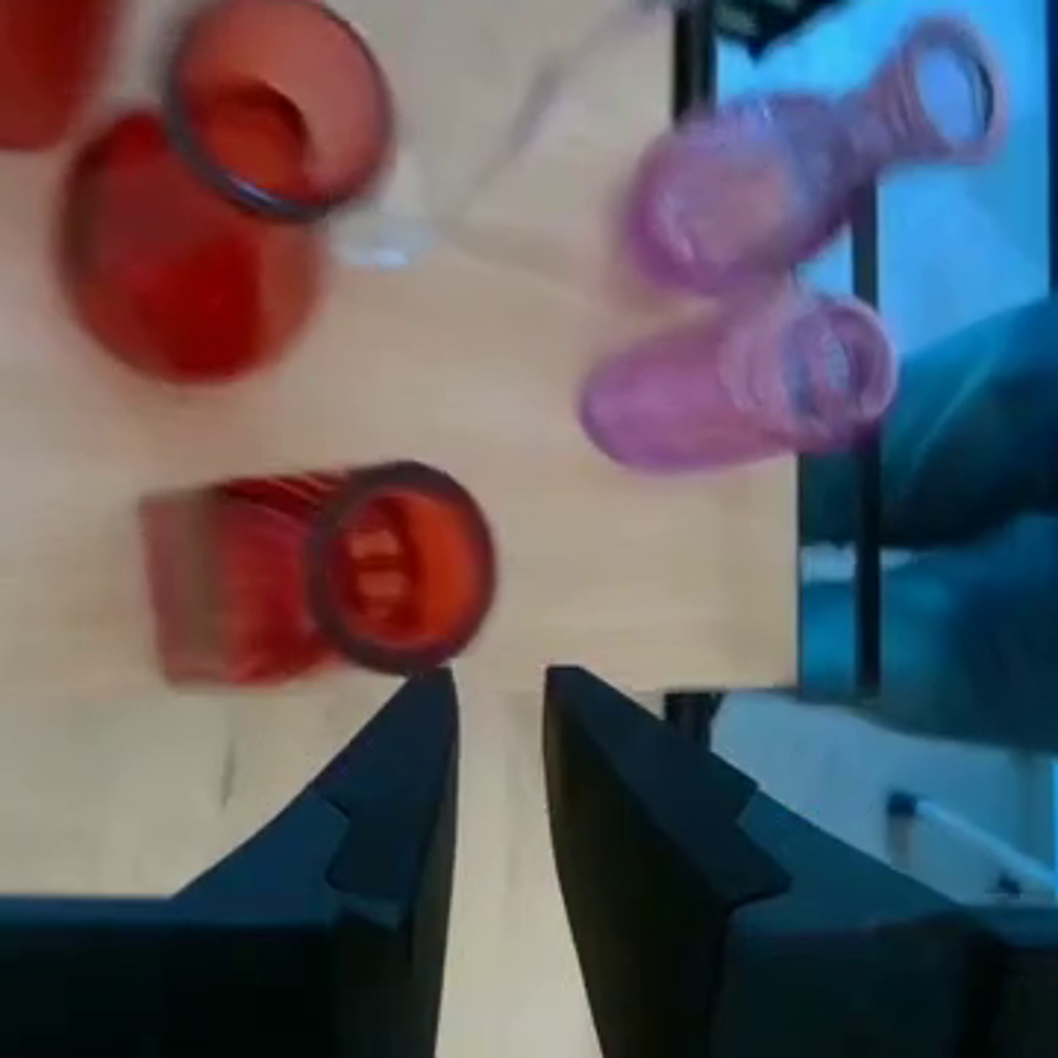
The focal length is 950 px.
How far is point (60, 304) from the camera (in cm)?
24.6
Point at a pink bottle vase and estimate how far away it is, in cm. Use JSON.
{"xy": [753, 174], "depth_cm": 27.6}
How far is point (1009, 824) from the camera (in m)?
1.72
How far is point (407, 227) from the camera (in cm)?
28.9
